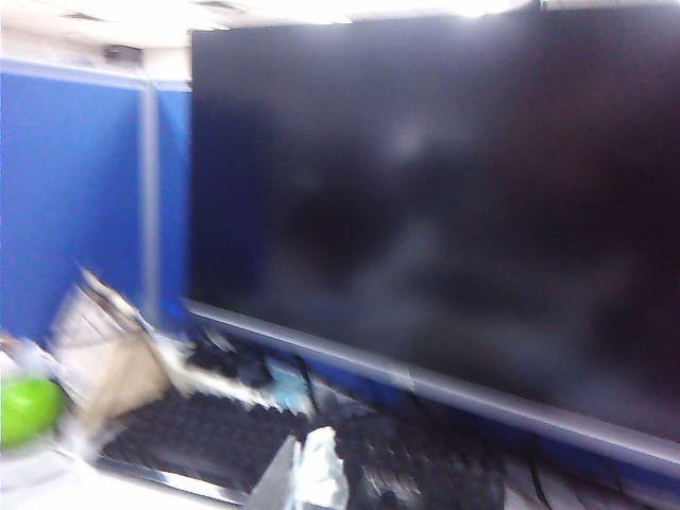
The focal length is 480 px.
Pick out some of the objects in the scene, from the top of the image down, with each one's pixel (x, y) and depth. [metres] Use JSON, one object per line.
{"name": "black computer monitor", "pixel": [481, 216], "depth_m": 0.420}
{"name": "green ball", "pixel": [30, 407], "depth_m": 0.529}
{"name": "black keyboard", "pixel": [215, 440], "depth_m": 0.539}
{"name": "black keyboard", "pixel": [390, 463], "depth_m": 0.506}

